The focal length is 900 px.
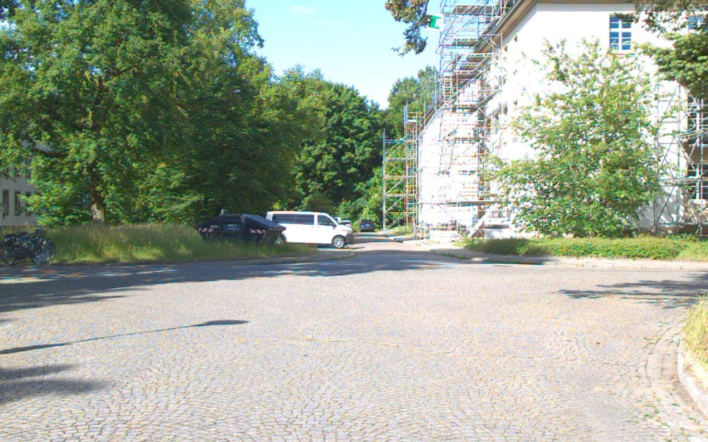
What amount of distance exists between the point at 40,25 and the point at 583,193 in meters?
30.7

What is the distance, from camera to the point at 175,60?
5120 centimetres

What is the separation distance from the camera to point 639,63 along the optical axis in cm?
4457

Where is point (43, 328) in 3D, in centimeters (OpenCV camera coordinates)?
(-439, 145, 1272)

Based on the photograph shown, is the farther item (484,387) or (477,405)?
(484,387)

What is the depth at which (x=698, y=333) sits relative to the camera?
33.3ft

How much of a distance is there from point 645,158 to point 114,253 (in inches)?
867

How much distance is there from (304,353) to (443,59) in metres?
49.4

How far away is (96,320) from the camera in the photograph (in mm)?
13557

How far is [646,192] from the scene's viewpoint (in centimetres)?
3714

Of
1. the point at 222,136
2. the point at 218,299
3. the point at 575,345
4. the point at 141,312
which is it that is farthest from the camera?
the point at 222,136

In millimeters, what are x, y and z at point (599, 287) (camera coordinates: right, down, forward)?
(5312, 1374, 19512)

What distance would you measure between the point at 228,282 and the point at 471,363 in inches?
475

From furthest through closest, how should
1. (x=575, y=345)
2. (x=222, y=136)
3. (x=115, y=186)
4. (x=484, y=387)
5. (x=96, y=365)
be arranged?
(x=222, y=136)
(x=115, y=186)
(x=575, y=345)
(x=96, y=365)
(x=484, y=387)

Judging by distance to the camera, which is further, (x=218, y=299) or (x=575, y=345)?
(x=218, y=299)

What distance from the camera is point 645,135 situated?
4460 cm

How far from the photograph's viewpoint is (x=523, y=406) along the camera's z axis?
735 cm

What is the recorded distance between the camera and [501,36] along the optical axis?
53.7 meters

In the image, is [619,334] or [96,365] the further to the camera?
[619,334]

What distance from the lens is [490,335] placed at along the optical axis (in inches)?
455

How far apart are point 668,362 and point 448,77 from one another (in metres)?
53.6

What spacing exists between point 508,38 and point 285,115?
3063 centimetres

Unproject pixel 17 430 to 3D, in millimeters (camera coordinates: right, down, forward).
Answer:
(-2505, 1484, 6680)
